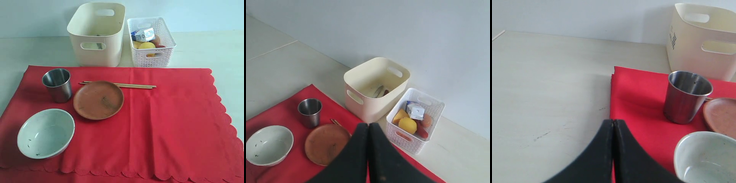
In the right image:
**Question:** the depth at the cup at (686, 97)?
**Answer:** Around 31.6cm

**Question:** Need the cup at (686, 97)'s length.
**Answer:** Around 9.9cm

